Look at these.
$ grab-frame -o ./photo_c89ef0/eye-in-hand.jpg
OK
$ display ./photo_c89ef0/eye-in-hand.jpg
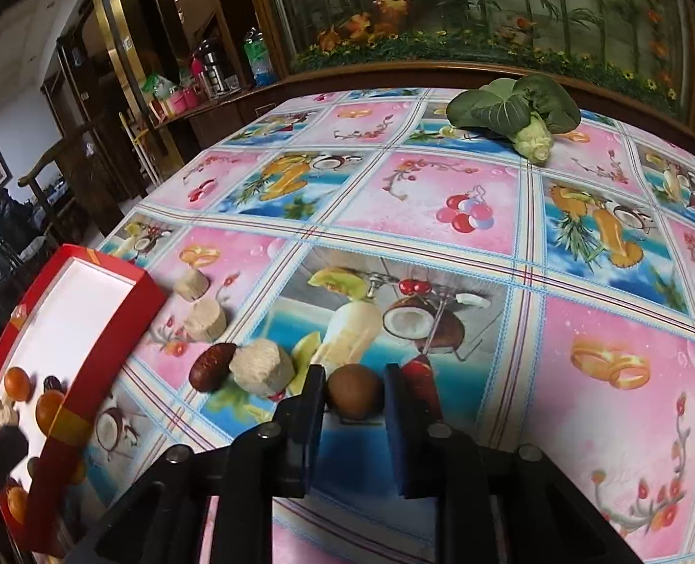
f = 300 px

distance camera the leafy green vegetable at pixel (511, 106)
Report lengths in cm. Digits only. 21.8
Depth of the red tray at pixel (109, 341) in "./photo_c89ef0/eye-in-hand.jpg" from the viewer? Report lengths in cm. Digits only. 15.1
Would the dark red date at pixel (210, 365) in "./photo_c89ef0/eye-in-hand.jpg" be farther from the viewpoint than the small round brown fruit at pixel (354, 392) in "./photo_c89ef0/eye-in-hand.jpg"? Yes
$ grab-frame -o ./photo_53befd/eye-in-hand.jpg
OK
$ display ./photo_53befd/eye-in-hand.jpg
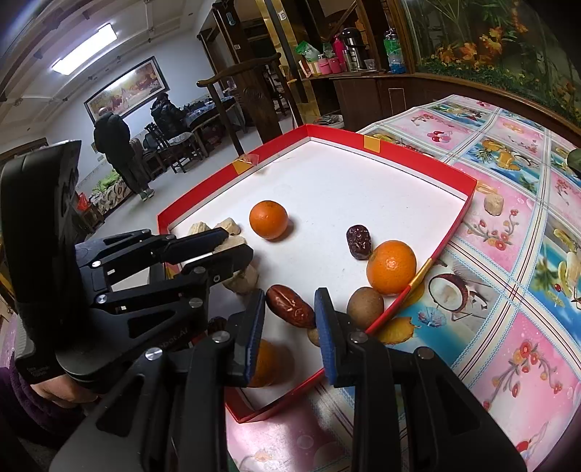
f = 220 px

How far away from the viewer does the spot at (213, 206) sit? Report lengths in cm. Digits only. 27.4
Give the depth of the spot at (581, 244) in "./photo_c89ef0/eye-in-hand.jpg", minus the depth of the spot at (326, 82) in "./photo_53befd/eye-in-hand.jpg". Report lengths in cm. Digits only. -152.1
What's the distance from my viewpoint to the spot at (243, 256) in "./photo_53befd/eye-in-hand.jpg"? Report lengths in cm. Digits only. 15.4
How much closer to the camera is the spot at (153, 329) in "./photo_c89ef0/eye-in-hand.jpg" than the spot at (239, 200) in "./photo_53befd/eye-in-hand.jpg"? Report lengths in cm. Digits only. 8.4
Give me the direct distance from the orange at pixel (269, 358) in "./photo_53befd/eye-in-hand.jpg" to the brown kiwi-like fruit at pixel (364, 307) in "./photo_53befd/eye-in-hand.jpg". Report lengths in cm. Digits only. 6.1
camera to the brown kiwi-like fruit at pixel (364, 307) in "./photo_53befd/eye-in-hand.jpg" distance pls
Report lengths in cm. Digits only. 11.9
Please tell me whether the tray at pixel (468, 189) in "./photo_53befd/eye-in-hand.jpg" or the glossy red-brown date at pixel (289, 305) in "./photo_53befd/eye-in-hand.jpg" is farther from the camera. tray
